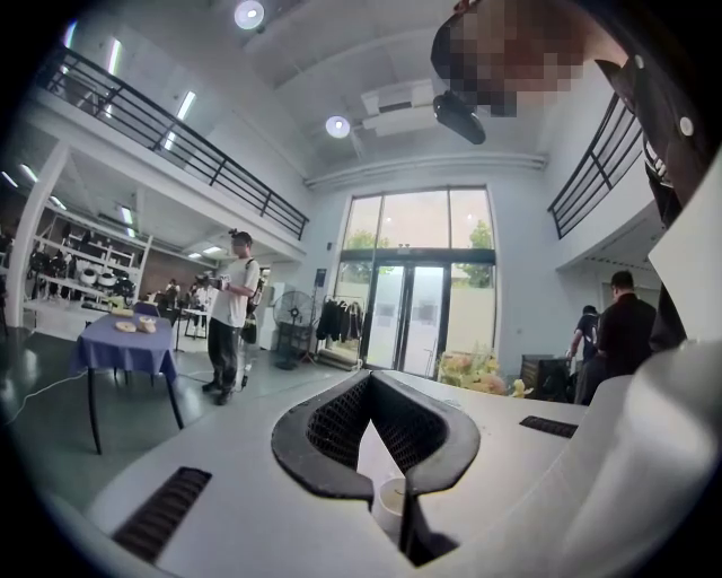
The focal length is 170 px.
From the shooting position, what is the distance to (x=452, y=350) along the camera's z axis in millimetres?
2854

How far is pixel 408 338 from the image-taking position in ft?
10.52

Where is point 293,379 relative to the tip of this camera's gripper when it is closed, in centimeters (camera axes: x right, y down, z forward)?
(-108.3, 137.3, 218.0)

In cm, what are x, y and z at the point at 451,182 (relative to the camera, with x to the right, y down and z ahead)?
(201.5, -240.8, 334.6)

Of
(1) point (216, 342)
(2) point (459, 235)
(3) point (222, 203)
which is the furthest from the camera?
(2) point (459, 235)

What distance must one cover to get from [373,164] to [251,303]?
12.670 ft

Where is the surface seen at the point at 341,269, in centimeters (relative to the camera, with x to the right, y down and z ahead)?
(-56.3, -40.6, 404.9)

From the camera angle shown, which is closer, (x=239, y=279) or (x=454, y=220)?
(x=239, y=279)

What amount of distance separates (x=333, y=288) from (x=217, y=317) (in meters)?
2.64

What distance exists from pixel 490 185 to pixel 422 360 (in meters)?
4.02

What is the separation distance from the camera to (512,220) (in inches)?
104.60

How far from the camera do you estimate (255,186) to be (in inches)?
116.29

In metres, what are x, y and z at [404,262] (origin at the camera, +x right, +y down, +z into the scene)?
(0.844, -0.504, 3.553)

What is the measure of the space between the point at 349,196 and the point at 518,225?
3.97 m

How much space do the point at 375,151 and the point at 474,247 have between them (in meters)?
3.59

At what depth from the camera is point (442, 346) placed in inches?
115.62

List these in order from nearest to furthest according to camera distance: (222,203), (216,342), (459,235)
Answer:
(216,342)
(222,203)
(459,235)

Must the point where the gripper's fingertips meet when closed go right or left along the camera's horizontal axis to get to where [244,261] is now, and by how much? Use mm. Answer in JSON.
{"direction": "left", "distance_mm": 1232}

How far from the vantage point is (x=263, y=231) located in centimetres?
317.2

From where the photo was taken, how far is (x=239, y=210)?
2545 mm

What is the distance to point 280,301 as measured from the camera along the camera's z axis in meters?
3.46

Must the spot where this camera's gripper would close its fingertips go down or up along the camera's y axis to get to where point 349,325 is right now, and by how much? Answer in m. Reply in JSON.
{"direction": "down", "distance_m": 0.694}

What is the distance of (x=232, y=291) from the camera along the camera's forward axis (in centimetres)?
134.5

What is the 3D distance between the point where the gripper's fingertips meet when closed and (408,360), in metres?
3.42

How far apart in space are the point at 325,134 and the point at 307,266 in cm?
361.3

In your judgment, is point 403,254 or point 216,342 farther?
point 403,254

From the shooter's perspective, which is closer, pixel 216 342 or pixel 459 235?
pixel 216 342
